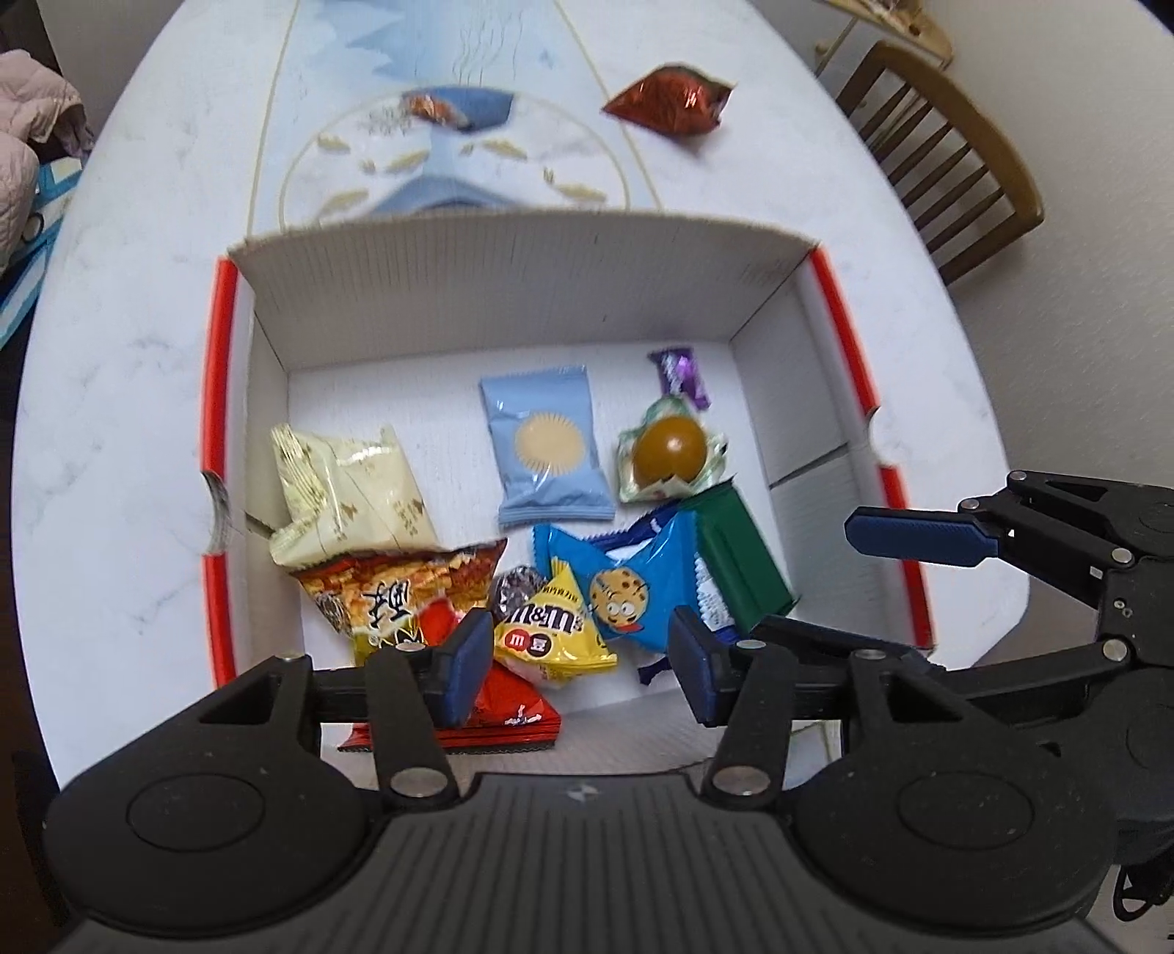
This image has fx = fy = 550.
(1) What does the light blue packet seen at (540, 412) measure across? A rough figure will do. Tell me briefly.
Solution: Best guess: 5 centimetres.
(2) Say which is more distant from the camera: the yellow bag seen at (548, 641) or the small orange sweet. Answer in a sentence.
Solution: The small orange sweet is deeper.
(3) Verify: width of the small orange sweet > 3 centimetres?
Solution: Yes.
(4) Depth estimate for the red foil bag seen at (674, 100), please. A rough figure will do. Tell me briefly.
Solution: About 36 centimetres.
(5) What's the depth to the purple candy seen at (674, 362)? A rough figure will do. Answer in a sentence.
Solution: It's roughly 32 centimetres from the lens.
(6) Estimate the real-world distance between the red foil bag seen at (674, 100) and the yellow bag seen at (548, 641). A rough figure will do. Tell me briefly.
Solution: approx 41 centimetres
